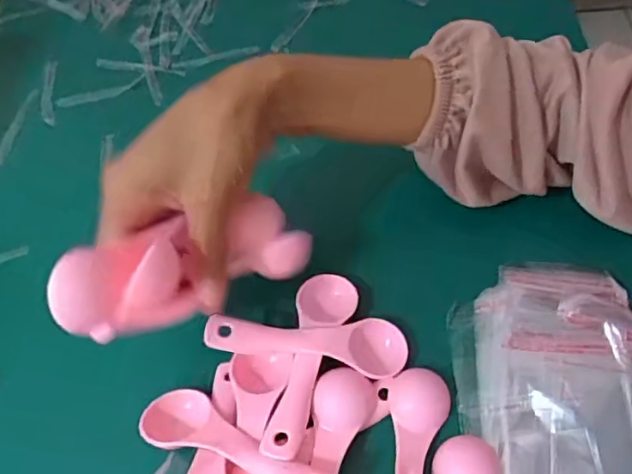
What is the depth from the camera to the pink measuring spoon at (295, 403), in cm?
31.9
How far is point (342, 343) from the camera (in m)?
0.308
